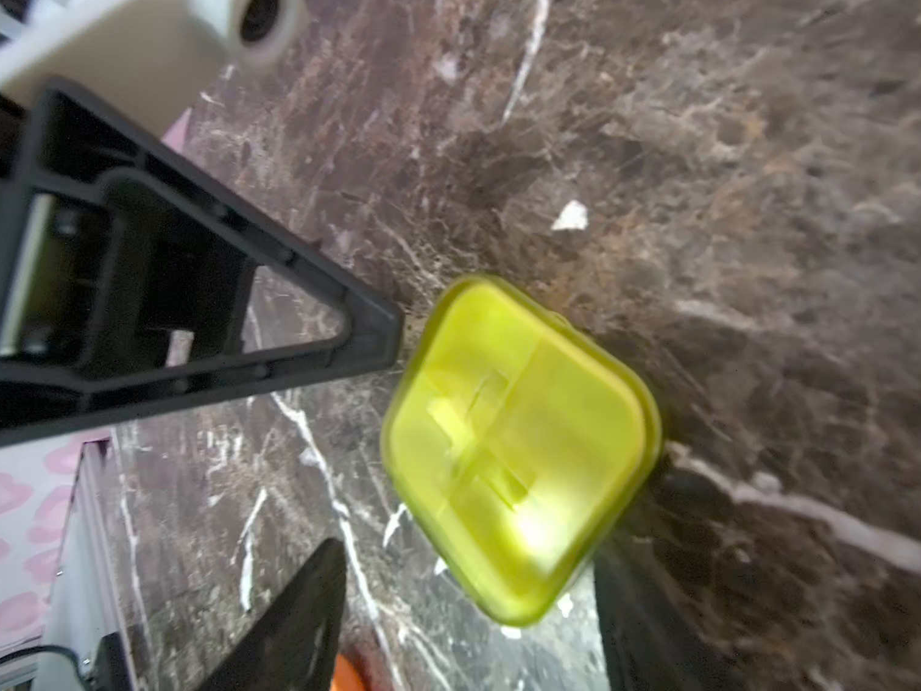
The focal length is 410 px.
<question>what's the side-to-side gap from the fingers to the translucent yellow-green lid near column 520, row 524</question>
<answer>12 mm right.</answer>
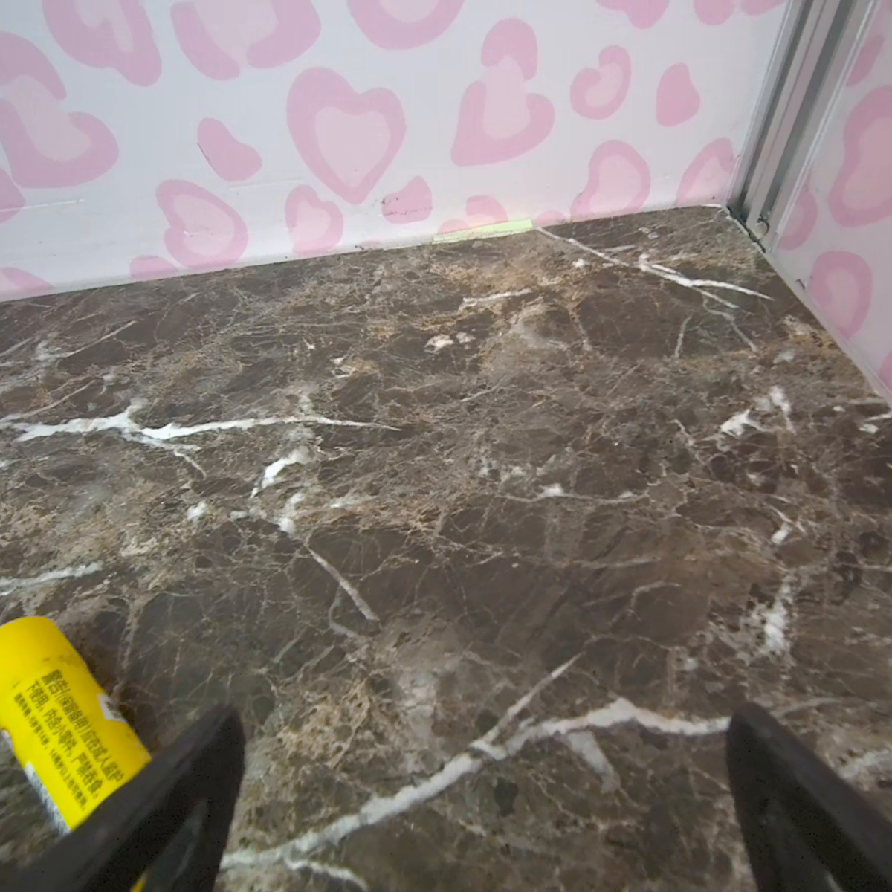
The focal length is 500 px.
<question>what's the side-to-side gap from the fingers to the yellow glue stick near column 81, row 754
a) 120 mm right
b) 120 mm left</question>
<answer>b)</answer>
